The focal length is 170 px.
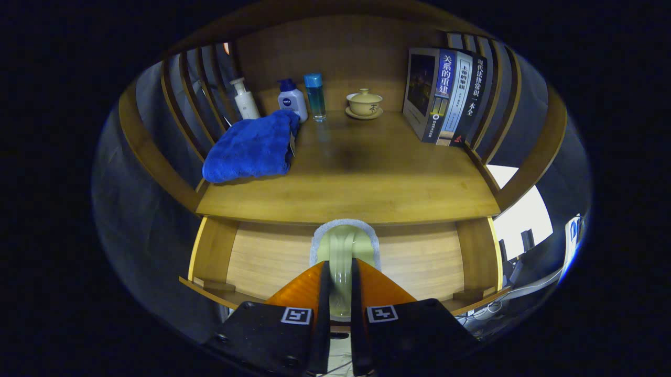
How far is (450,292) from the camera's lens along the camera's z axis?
234mm

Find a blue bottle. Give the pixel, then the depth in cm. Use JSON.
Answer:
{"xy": [315, 97], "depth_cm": 32.4}

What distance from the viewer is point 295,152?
0.32 metres

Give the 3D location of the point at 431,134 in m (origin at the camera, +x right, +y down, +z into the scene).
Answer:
(0.182, -0.142, 0.291)

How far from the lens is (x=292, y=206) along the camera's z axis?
23.7 cm

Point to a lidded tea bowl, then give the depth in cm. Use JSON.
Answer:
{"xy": [364, 104], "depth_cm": 32.6}

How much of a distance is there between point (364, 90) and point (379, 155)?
196 millimetres

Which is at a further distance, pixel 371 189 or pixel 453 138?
pixel 453 138

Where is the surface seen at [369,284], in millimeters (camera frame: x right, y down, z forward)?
(18, 63, 92)

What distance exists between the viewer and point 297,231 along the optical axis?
13.50 inches

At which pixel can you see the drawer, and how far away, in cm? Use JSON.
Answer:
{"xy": [272, 262], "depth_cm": 30.1}

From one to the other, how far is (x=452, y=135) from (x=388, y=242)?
28.5cm

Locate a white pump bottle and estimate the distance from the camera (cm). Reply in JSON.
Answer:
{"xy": [245, 99], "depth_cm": 30.0}

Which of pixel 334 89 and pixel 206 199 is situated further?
pixel 334 89

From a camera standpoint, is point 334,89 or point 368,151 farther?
point 334,89

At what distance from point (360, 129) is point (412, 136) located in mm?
116

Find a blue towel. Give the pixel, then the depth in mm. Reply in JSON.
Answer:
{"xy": [250, 147], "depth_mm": 238}

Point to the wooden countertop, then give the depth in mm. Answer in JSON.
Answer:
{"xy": [367, 178], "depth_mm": 260}

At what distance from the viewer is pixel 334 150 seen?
0.31 meters

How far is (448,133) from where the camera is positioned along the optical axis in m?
0.28

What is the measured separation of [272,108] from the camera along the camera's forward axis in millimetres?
411

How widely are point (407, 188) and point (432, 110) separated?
0.18m

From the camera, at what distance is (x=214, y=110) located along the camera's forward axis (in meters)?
0.24
